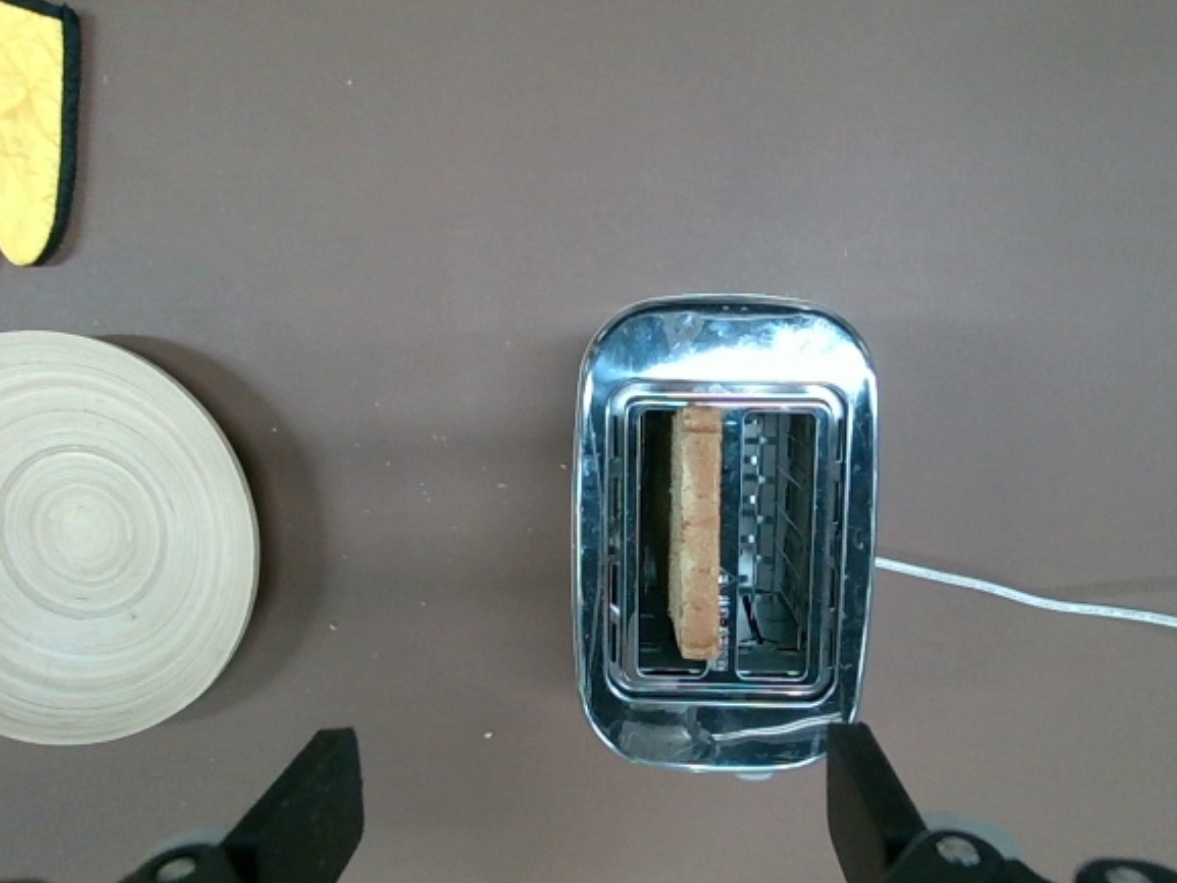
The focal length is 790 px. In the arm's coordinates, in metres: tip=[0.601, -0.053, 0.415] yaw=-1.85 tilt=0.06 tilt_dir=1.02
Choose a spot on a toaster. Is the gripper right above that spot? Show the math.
Toaster: pixel (855, 553)
Going straight down, the gripper lands at: (648, 516)
Offset right in the image ≈ 0.106 m
Offset up in the image ≈ -0.017 m
Image right, in the arm's axes = (cos(yaw), sin(yaw)) = (cos(-1.85), sin(-1.85)) = (-0.276, -0.961)
Image up, in the arm's axes = (-sin(yaw), cos(yaw)) = (0.961, -0.276)
Move = offset right × image right + offset up × image up = 0.106 × (-0.276, -0.961) + (-0.017) × (0.961, -0.276) = (-0.046, -0.097) m
Target = tip + move = (0.601, -0.053) + (-0.046, -0.097) = (0.555, -0.150) m
Distance to move = √((-0.046)² + (-0.097)²) = 0.107 m
Lined up (within 0.02 m)? 0.107 ≥ 0.02, so no
